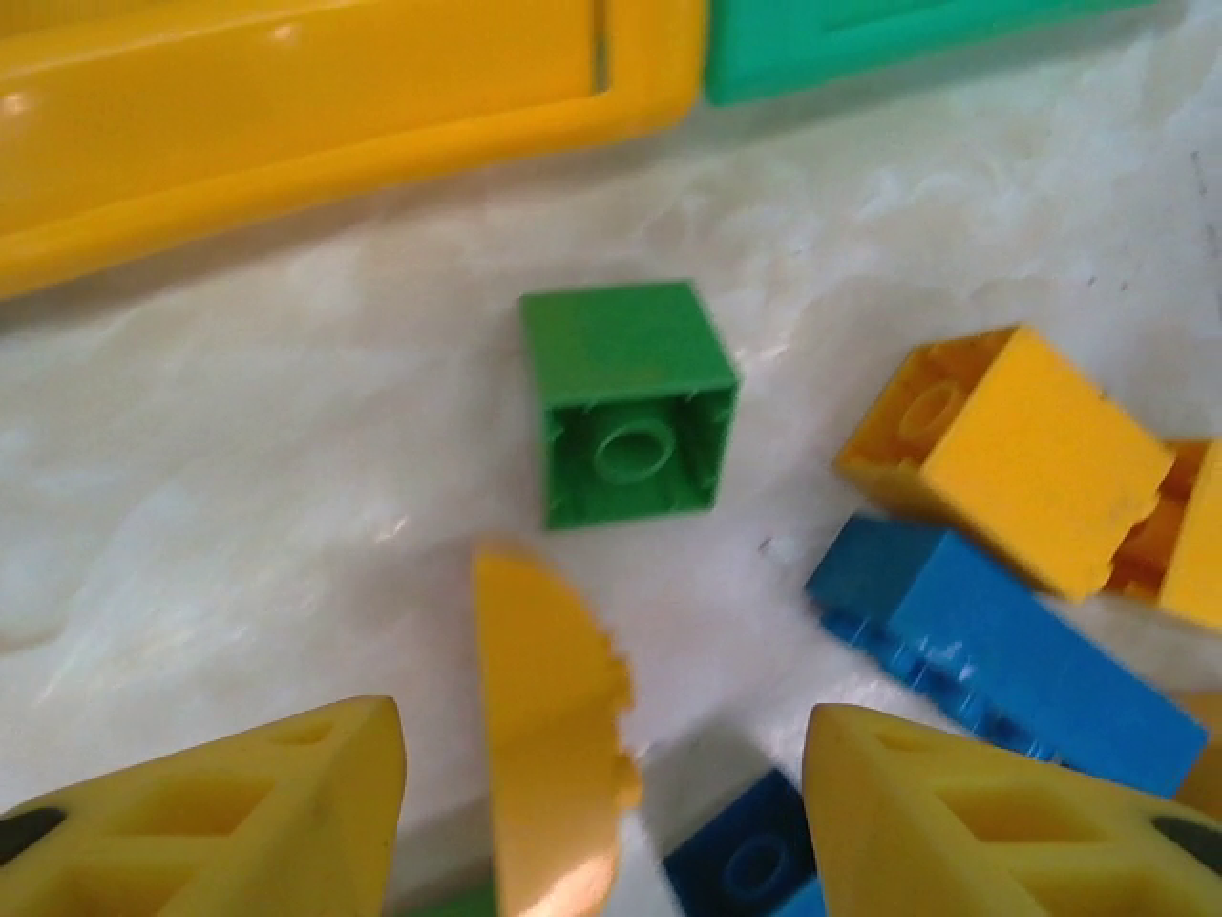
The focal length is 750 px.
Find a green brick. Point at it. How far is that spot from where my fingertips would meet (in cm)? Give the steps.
Where the fingertips would meet: at (604, 739), depth: about 9.4 cm
Green brick: at (631, 402), depth: about 12.3 cm
Forward = object depth - fingertip depth = 12.3 - 9.4 = 2.9 cm
Right of the fingertips: about 0.5 cm
Down from the fingertips: about -4.4 cm
Total distance = sqrt(forward^2 + right^2 + down^2) = sqrt(2.9^2 + 0.5^2 + (-4.4)^2) = 5.3 cm
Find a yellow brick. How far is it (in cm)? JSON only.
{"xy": [1012, 459], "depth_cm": 12.4}
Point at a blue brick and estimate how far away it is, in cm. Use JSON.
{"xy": [1003, 650], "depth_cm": 12.4}
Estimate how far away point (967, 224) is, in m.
0.156
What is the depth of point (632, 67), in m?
0.107
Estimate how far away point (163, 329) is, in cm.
13.2
